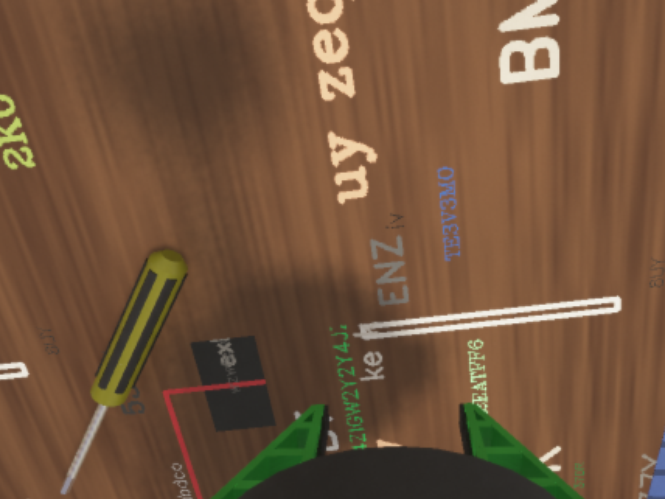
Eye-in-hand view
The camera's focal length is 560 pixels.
> Check whether the end effector's approach axis comes within 4.7 centimeters of the screwdriver @ (132, 342). True or false?
False
> What forward advance puts the fingertips level with the screwdriver @ (132, 342) (cm)? Number only.
3.0
> how far should the hand go to the side and up or down to be in front of the spot at (87, 484)
Report lengths in cm. Number only. Use signs: + is right and up.
-12.9, -7.2
> Which way should you move, and how far in each direction, so you point directly at the spot at (644, 114) (cm)? Number only. Count right and up as positive.
+8.1, +8.3
> How far must you still advance to be level with the spot at (87, 484) (cm)? Number only.
4.4
